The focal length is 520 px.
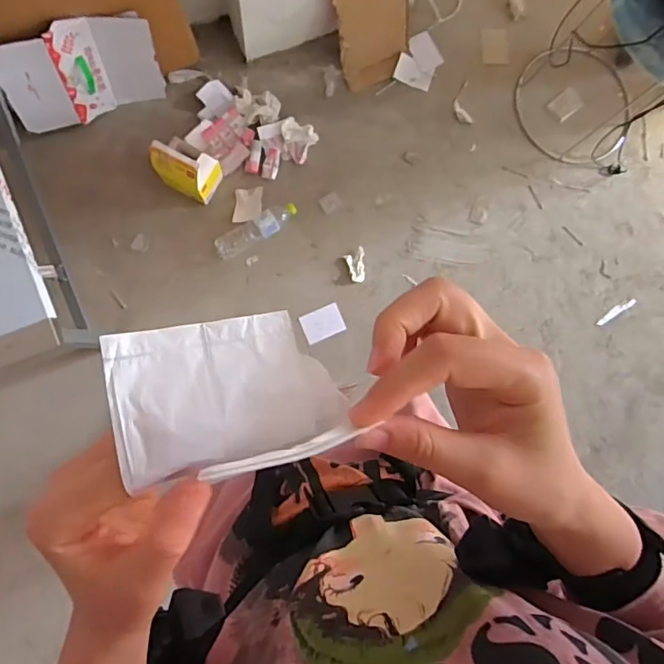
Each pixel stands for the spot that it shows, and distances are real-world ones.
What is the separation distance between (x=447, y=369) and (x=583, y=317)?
1592 mm

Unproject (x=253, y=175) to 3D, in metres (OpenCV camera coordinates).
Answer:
(-0.222, -0.447, 1.473)

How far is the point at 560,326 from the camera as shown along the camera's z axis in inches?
62.84

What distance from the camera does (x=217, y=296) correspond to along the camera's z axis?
1.479 meters

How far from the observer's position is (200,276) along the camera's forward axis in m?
1.468

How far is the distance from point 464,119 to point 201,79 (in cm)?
79.1

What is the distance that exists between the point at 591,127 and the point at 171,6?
3.984ft

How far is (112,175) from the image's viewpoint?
143.6 cm

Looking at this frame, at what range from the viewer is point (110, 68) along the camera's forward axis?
1334mm

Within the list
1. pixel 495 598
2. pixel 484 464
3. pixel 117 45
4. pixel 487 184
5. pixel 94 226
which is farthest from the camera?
pixel 487 184

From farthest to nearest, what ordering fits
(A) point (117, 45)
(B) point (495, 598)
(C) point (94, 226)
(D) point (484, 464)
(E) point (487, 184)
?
(E) point (487, 184), (C) point (94, 226), (A) point (117, 45), (B) point (495, 598), (D) point (484, 464)

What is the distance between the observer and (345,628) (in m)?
0.301

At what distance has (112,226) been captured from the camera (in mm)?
1428

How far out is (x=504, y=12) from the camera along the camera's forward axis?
1.579 metres

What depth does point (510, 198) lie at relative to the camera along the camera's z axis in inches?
61.90

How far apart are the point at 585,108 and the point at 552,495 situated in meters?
1.701

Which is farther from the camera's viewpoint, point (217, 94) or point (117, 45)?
point (217, 94)

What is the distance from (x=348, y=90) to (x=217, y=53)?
1.302 feet

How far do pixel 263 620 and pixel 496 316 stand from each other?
1.393m

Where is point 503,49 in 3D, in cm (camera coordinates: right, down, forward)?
(52.5, -86.2, 157.3)

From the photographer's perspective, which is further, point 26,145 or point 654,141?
point 654,141

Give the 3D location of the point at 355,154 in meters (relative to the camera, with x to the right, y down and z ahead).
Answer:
(0.069, -0.526, 1.533)

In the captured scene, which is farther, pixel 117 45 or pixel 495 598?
pixel 117 45
